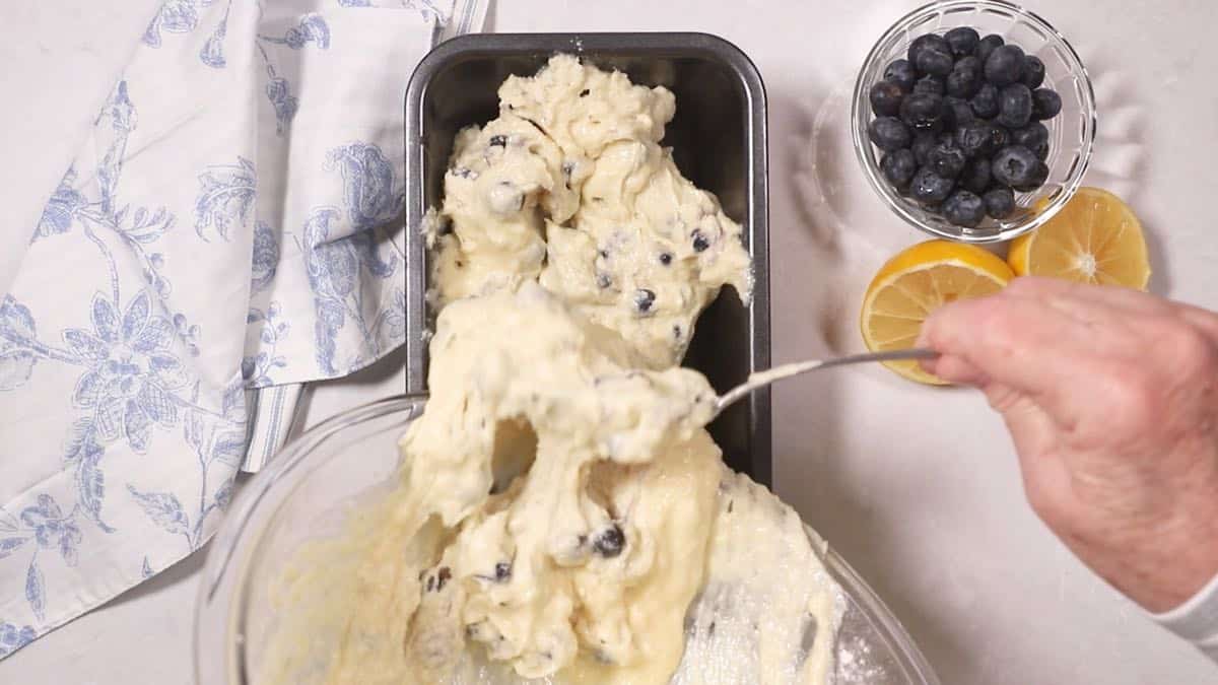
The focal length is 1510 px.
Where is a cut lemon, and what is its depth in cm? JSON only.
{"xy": [925, 294], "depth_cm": 58.9}
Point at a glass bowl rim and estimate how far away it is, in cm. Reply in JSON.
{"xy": [276, 485], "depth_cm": 48.4}
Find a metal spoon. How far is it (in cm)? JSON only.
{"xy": [811, 367], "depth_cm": 46.3}
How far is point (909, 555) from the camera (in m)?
0.622
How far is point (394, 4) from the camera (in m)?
0.608
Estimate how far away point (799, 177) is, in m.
0.634
